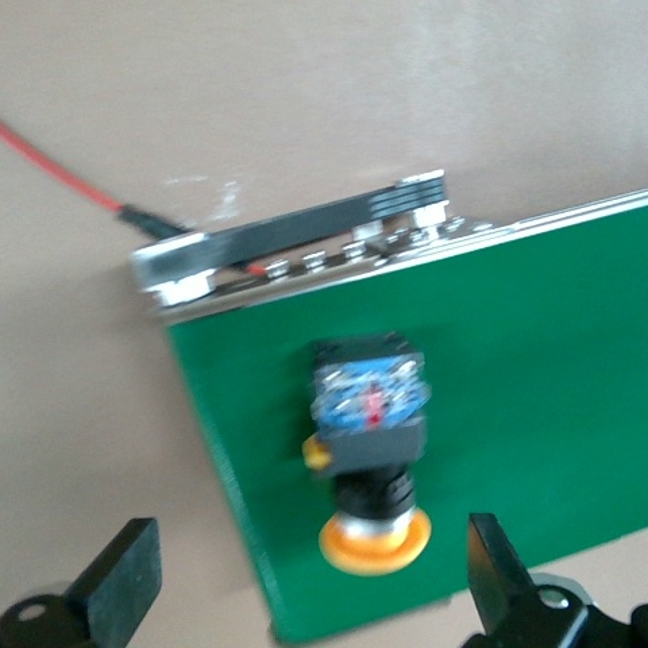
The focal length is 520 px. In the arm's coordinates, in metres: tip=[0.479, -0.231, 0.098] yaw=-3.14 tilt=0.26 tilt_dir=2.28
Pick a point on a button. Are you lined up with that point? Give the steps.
Button: pixel (370, 458)
Going straight down, the gripper lands at: (305, 463)
Gap right in the image: about 0.021 m
Gap up in the image: about 0.013 m
Image right, in the arm's axes = (cos(yaw), sin(yaw)) = (cos(-3.14), sin(-3.14)) = (-1.000, -0.002)
Image up, in the arm's axes = (-sin(yaw), cos(yaw)) = (0.002, -1.000)
Move = gap right * image right + gap up * image up = 0.021 * (-1.000, -0.002) + 0.013 * (0.002, -1.000) = (-0.021, -0.013) m
New position = tip + move = (0.479, -0.231) + (-0.021, -0.013) = (0.458, -0.244) m
Distance to move = sqrt((-0.021)^2 + (-0.013)^2) = 0.025 m
Lined up (within 0.02 m)? 0.025 >= 0.02, so no
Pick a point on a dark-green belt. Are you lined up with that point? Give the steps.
Dark-green belt: pixel (589, 350)
Going straight down, the gripper lands at: (305, 463)
Gap right in the image: about 0.116 m
Gap up in the image: about 0.037 m
Image right, in the arm's axes = (cos(yaw), sin(yaw)) = (cos(-3.14), sin(-3.14)) = (-1.000, -0.002)
Image up, in the arm's axes = (-sin(yaw), cos(yaw)) = (0.002, -1.000)
Move = gap right * image right + gap up * image up = 0.116 * (-1.000, -0.002) + 0.037 * (0.002, -1.000) = (-0.116, -0.037) m
New position = tip + move = (0.479, -0.231) + (-0.116, -0.037) = (0.363, -0.268) m
Distance to move = sqrt((-0.116)^2 + (-0.037)^2) = 0.122 m
Lined up (within 0.02 m)? 0.122 >= 0.02, so no
